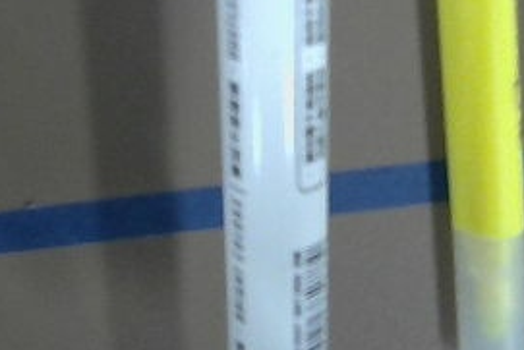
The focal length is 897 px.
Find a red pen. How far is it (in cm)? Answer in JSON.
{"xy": [268, 63], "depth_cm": 11.2}
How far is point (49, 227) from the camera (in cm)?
19.9
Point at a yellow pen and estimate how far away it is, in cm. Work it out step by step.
Pixel: (482, 45)
Opposite edges: (442, 71), (520, 67)
Size in pixels = √((520 − 442)² + (71 − 67)²) = 78 px
Actual size ≈ 1.5 cm
Distance from the camera = focal length × actual size / size in pixels = 897 × 1.5 / 78 = 17.2 cm
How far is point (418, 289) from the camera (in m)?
0.20
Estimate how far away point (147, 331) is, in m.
0.20
